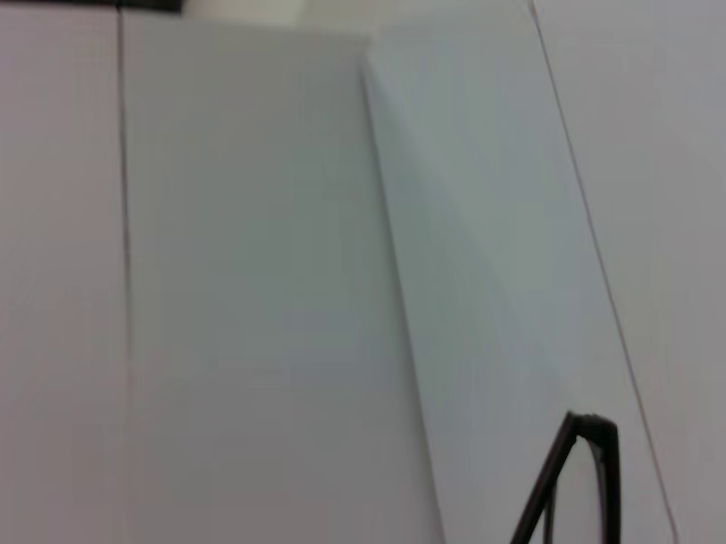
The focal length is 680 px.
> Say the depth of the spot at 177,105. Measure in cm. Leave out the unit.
86.2
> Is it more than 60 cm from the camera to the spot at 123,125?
Yep.
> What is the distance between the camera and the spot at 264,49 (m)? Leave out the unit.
0.927
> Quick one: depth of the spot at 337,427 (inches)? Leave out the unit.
31.1
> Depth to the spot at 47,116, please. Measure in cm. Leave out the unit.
80.8
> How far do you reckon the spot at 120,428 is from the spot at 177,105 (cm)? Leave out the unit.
39.8
